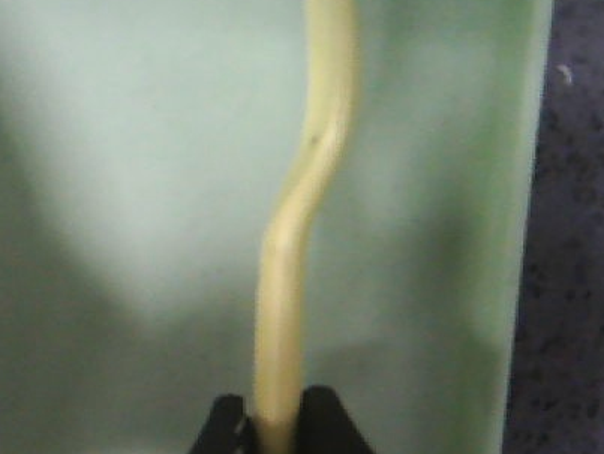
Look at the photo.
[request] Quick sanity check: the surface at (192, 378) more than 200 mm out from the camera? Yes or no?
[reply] No.
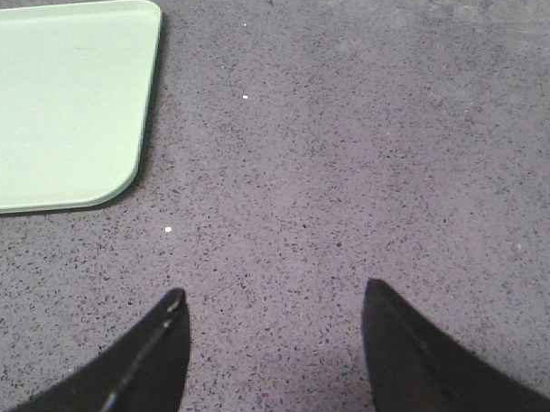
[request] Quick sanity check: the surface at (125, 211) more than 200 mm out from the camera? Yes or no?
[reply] Yes.
